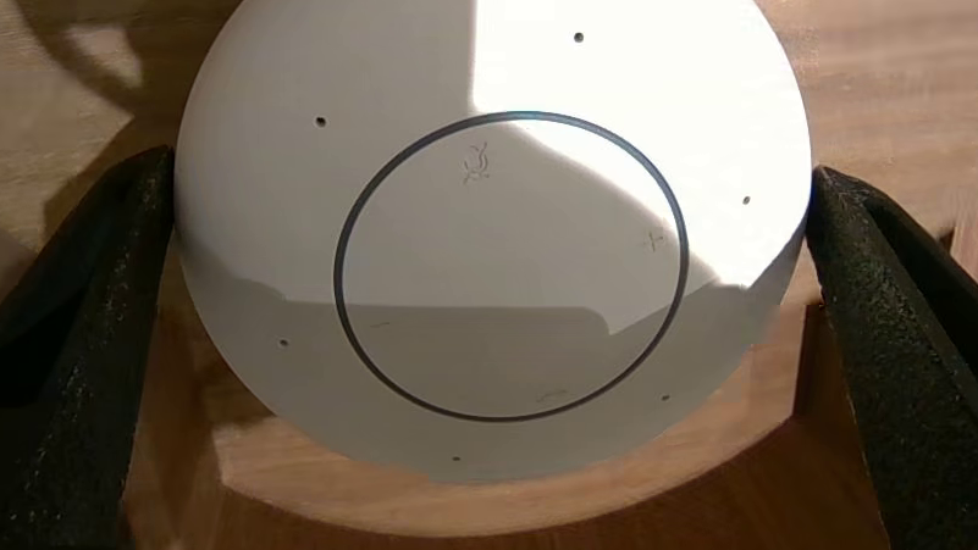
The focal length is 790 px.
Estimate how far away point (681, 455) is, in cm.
30.6
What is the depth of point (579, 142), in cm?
10.7
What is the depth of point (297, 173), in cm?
11.0
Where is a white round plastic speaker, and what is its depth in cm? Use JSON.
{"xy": [491, 177], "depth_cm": 10.8}
